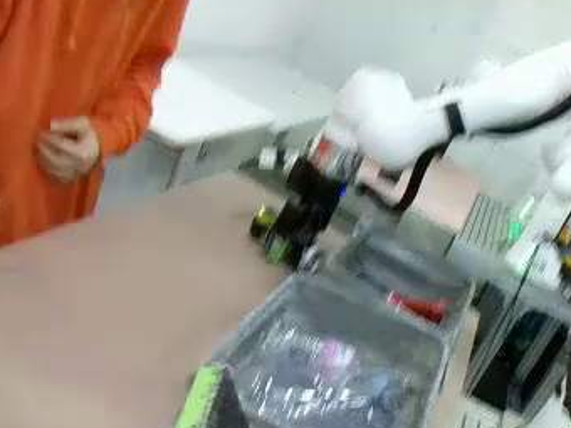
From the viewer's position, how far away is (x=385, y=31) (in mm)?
3062

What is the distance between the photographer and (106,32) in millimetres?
784

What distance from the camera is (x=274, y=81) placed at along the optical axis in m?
2.569

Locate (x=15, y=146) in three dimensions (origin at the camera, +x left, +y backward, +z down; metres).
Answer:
(0.364, -0.762, -0.087)

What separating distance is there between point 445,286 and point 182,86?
105.6 centimetres

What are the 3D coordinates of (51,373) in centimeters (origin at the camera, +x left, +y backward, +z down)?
(24.2, -57.8, 16.0)

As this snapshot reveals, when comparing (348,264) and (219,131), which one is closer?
(348,264)

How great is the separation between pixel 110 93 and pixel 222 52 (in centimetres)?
185.1

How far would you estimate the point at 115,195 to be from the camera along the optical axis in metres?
1.597

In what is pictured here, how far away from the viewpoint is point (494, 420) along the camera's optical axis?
3.534ft

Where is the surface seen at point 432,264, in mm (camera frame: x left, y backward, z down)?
(-266, -1084, 93)

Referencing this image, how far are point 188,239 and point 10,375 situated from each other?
0.434m

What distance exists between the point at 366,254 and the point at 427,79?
2.138m

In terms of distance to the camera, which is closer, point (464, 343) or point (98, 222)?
point (98, 222)

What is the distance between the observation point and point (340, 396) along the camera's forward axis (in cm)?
70.4

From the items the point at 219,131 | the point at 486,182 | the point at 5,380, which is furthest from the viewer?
the point at 486,182

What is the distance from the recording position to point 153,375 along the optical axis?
2.114ft

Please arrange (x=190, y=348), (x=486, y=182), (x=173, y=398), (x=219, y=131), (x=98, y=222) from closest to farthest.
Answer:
(x=173, y=398) → (x=190, y=348) → (x=98, y=222) → (x=219, y=131) → (x=486, y=182)

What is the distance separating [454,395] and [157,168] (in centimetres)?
100.1

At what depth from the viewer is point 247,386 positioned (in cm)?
66.3

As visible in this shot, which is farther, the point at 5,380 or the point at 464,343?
the point at 464,343

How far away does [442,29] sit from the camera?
2.929 metres

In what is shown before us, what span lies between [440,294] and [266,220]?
34.3 centimetres
